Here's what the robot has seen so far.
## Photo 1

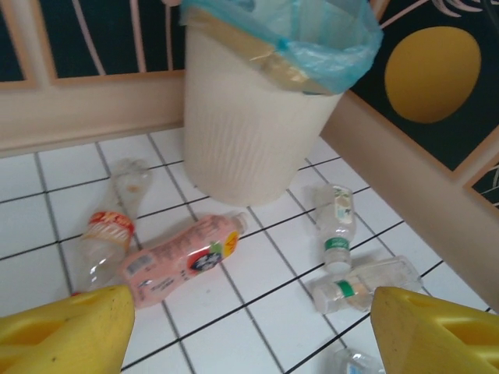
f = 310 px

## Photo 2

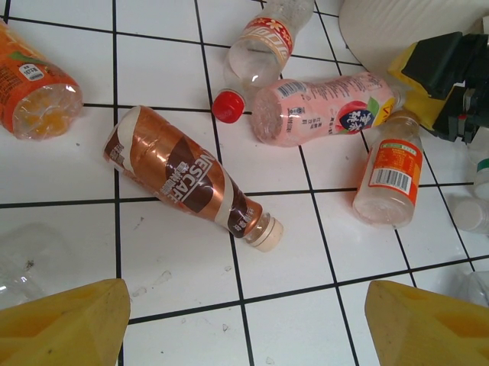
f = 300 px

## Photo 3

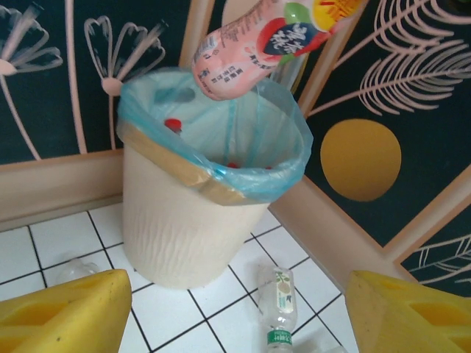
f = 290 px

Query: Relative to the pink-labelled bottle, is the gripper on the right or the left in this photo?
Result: Left.
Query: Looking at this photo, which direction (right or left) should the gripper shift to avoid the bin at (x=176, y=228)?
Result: Right.
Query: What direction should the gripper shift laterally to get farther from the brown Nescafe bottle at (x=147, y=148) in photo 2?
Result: Right.
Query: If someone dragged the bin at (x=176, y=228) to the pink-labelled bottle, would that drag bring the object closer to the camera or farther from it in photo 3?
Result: Closer.
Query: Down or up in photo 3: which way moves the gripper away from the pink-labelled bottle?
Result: Down.
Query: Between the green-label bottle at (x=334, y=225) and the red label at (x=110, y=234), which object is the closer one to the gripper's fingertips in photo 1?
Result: The red label.
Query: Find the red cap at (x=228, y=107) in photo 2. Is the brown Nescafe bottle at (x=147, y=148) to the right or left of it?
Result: Left.
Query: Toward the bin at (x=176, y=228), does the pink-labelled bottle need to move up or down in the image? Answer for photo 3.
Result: Down.
